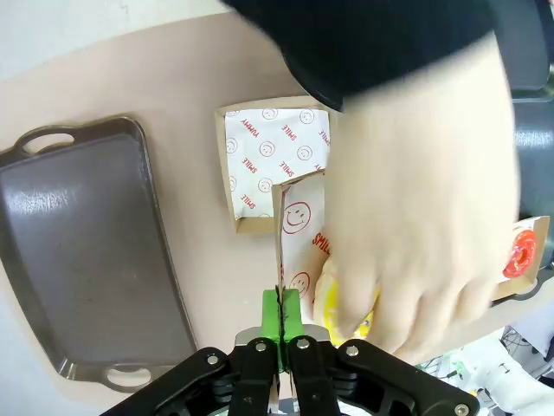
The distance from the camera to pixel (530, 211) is 43.7 centimetres.
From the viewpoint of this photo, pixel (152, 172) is 35.4 centimetres away.
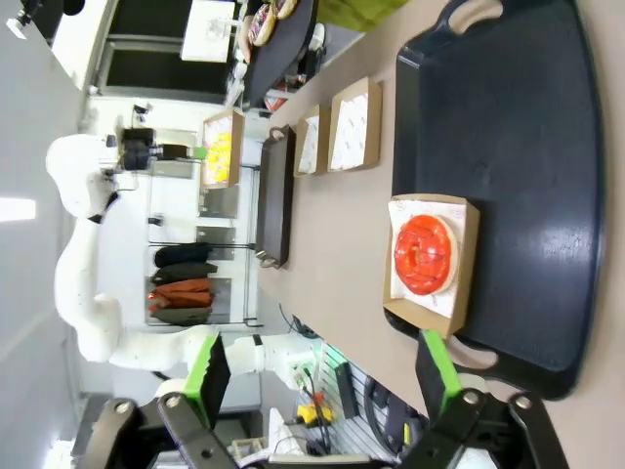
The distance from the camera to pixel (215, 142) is 65.0 centimetres.
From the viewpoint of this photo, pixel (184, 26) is 390.6 centimetres away.
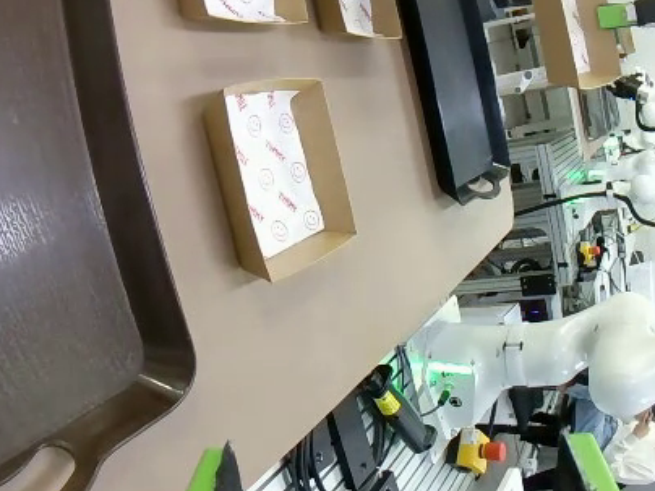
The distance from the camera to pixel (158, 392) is 33.8 centimetres.
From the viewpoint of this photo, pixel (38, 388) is 28.7 centimetres away.
